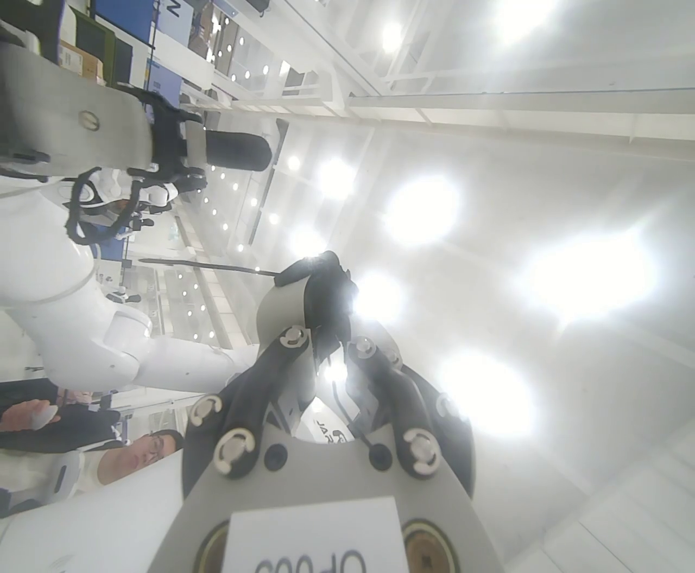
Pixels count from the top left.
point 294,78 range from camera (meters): 5.312
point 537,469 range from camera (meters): 3.854
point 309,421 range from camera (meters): 0.380
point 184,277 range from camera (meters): 6.965
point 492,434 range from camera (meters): 4.208
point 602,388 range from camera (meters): 3.431
